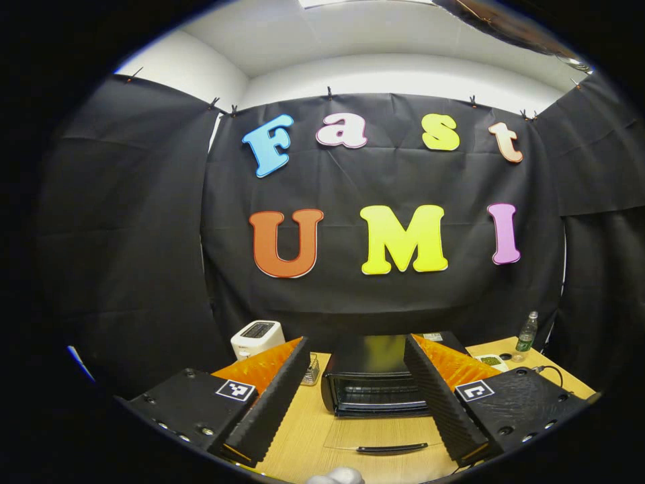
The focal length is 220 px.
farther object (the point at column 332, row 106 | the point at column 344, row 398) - The point at column 332, row 106
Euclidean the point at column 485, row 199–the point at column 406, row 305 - 60.7 cm
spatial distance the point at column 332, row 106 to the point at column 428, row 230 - 82.9 cm
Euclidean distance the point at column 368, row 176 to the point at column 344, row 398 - 86.1 cm
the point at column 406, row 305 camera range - 72.2 cm
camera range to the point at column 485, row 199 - 69.1 cm
